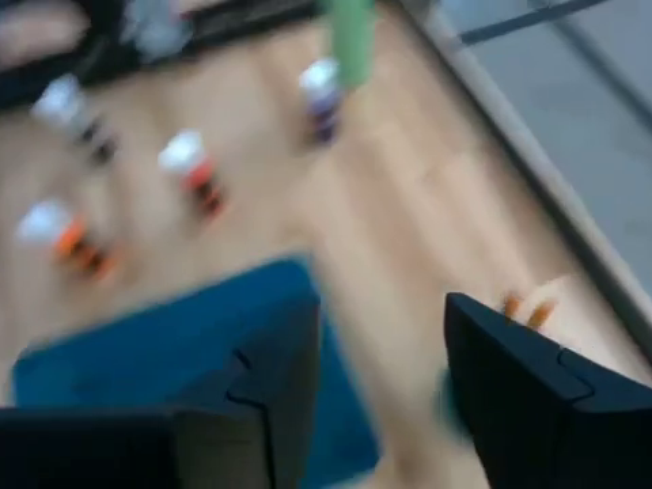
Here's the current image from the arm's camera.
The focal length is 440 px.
[request] Of the spot at pixel 394,372 and the spot at pixel 26,173, which one is farther from the camera?
[reply] spot at pixel 26,173
[request] What is the depth value of the spot at pixel 136,65? Measure in meters. Number only.
[reply] 0.572
[request] What is the depth value of the spot at pixel 432,160? Measure in meters. Number only.
[reply] 0.495
[request] What's the camera's distance to the spot at pixel 596,23? Measure in meters. Number only.
[reply] 1.725
[request] Depth reading at the spot at pixel 141,42? Measure in meters. Number only.
[reply] 0.559
[request] Quick one: depth of the spot at pixel 188,33? Measure in meters. Number only.
[reply] 0.579
[request] If I drew a straight line from the spot at pixel 394,372 to the spot at pixel 141,42, how long would it be? Measure in meters. Number only.
[reply] 0.496
